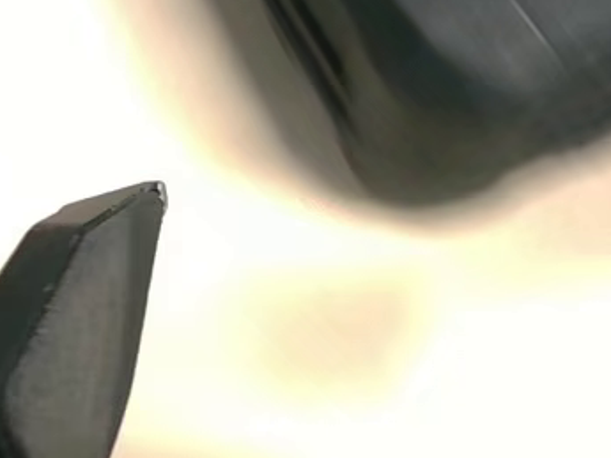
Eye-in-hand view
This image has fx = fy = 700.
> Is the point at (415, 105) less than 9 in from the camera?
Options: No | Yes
Yes
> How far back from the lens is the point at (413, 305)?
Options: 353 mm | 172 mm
172 mm
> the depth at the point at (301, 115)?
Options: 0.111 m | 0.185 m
0.185 m
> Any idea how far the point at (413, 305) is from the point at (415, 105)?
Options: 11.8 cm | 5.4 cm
5.4 cm
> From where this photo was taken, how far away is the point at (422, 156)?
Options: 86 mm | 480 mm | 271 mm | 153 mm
153 mm
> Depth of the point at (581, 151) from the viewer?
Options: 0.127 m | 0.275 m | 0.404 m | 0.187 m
0.187 m
